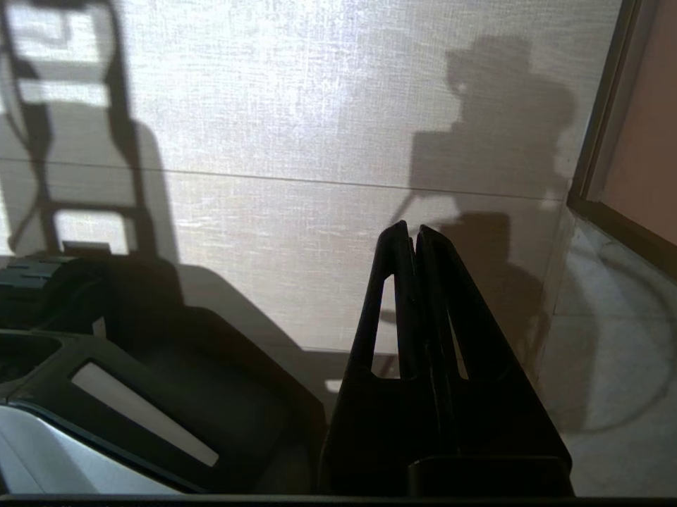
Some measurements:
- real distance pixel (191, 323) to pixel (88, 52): 11.4in
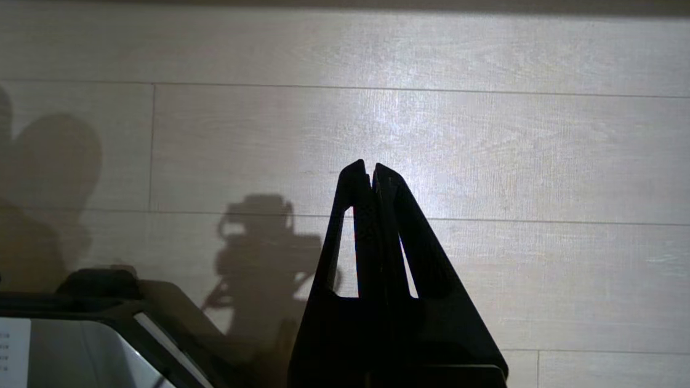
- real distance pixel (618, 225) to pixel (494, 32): 13.8in
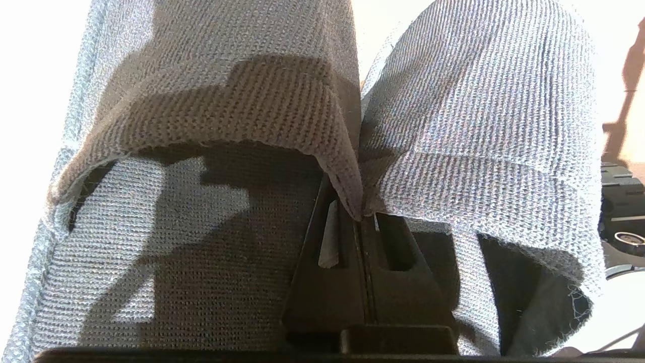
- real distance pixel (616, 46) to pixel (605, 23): 1.4in
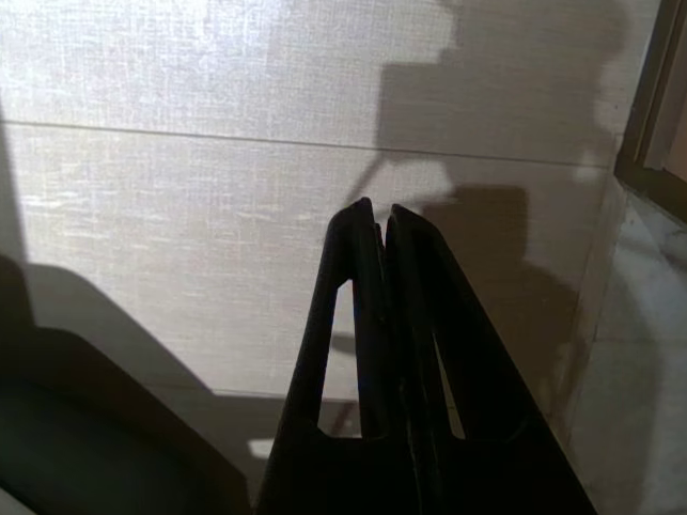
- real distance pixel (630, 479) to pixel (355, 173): 13.4in
